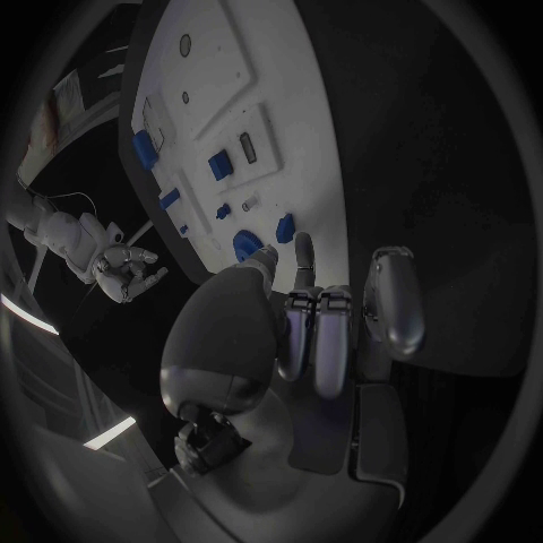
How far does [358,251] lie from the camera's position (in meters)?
0.149

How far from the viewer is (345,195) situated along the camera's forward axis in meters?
0.123

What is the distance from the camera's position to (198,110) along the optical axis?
121 mm

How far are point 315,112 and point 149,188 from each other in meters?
0.508

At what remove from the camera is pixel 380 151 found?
85 millimetres

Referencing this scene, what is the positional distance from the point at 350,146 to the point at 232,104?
0.112 meters

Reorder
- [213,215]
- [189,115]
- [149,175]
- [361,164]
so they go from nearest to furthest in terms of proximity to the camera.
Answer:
[361,164] < [189,115] < [213,215] < [149,175]

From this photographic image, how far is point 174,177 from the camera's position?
216 mm

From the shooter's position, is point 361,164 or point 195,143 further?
point 195,143

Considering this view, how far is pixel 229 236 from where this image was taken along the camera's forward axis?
0.264 meters

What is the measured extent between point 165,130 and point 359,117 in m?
0.240

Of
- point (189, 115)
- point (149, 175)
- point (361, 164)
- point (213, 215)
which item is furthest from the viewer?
point (149, 175)

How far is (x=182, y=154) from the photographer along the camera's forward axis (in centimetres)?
18.9

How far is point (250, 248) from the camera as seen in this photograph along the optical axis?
0.731ft

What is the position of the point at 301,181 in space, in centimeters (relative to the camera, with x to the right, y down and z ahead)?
(2.5, -6.7, 13.2)

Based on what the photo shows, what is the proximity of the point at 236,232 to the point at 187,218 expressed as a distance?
129mm

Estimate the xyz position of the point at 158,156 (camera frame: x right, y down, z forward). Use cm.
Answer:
(-22.8, -18.4, 22.3)

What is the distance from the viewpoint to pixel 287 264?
218 mm

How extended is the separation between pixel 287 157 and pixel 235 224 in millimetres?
130

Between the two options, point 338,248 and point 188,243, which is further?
point 188,243

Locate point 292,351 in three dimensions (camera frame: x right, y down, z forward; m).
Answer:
(0.010, 0.033, 0.076)

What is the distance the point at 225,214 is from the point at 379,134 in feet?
0.651
